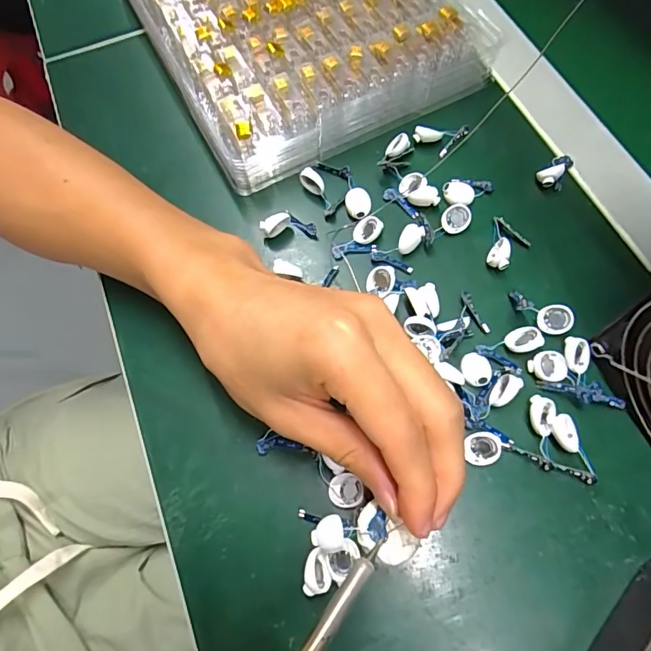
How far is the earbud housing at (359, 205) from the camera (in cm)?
29.5
